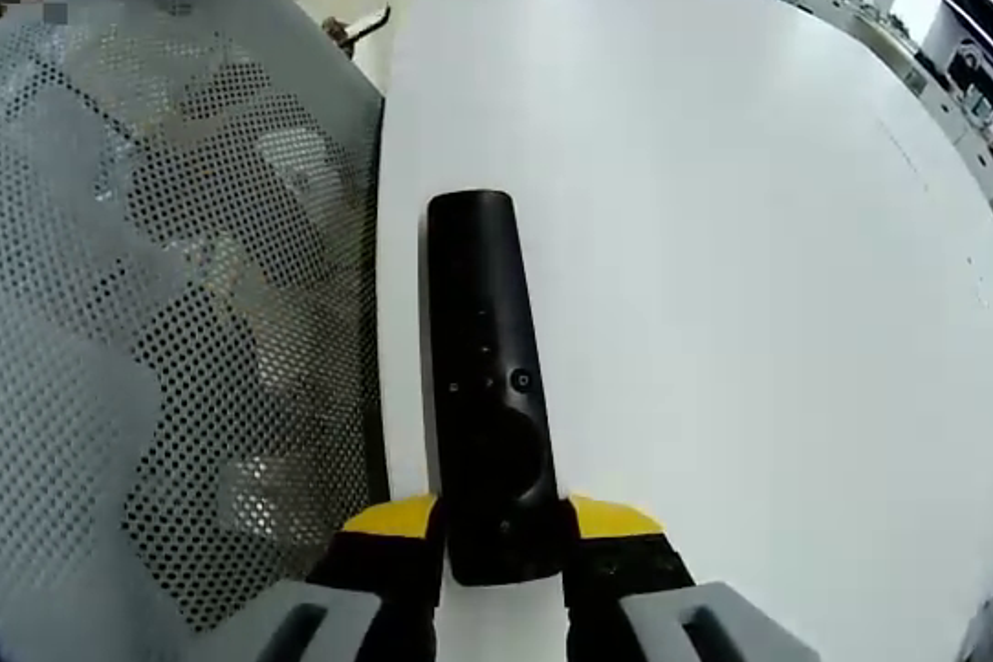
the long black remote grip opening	37 millimeters.
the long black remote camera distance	111 millimeters.
